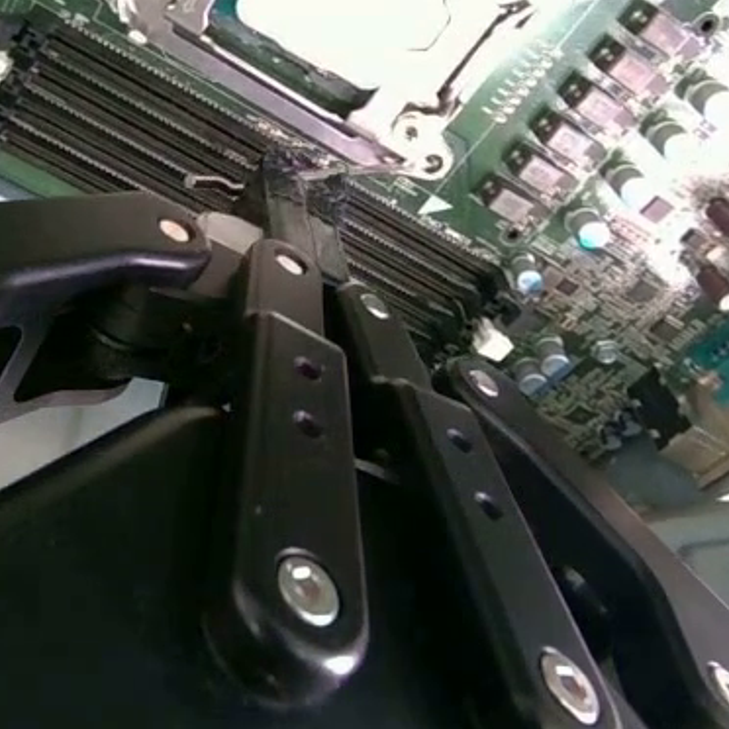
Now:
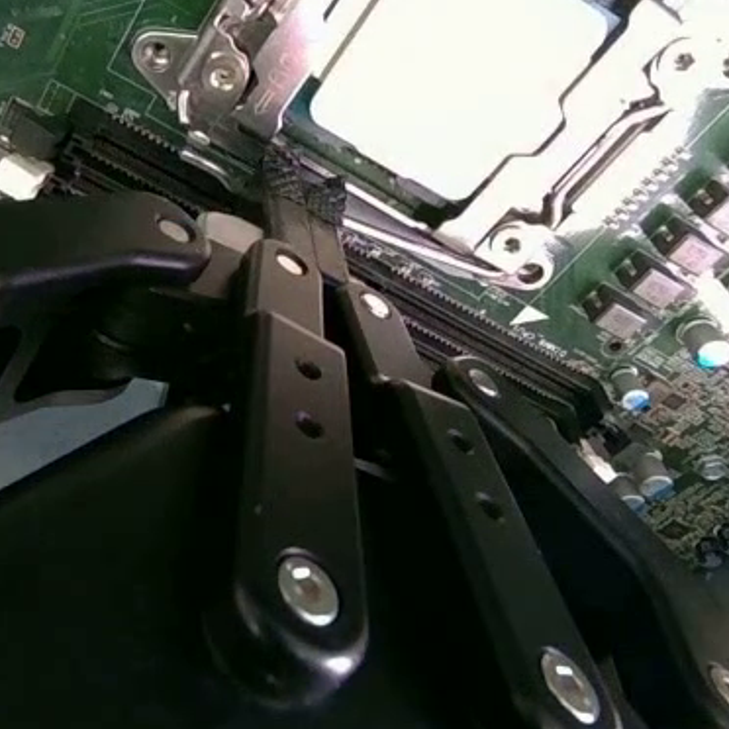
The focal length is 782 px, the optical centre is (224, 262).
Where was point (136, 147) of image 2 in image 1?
[85, 47]
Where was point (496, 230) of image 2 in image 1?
[397, 120]
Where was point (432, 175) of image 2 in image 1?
[339, 65]
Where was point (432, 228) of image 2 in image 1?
[343, 118]
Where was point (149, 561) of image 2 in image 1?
on the gripper
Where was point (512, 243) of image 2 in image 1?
[411, 132]
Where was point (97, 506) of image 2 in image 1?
on the gripper
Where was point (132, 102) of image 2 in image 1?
[81, 8]
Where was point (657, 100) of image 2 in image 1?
[526, 2]
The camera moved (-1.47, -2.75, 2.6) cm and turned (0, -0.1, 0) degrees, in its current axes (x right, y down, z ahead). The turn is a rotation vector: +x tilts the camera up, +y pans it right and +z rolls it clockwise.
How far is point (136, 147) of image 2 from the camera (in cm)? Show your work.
Match in image 1: (85, 47)
Lens distortion: small
Corrected for the turn = (85, 47) rotated by (0, 0.1, 0) degrees = (86, 47)
Disparity in y = 47 - 147 = -100 px
Pixels from centre = 47 - 262 = -215 px
Depth = (focal length * move down - pixels from centre * move ahead) / disparity = (782 * (-2.75) - (-215) * 2.6) / (-100) = (-2150.5 - (-559)) / (-100) = -1591.5 / (-100) = 15.9 cm
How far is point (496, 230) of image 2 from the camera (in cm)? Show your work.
Match in image 1: (397, 120)
Lens distortion: small
Corrected for the turn = (397, 120) rotated by (0, 0.1, 0) degrees = (398, 120)
Disparity in y = 120 - 230 = -110 px
Pixels from centre = 120 - 262 = -142 px
Depth = (focal length * move down - pixels from centre * move ahead) / disparity = (782 * (-2.75) - (-142) * 2.6) / (-110) = (-2150.5 - (-369.2)) / (-110) = -1781.3 / (-110) = 16.2 cm
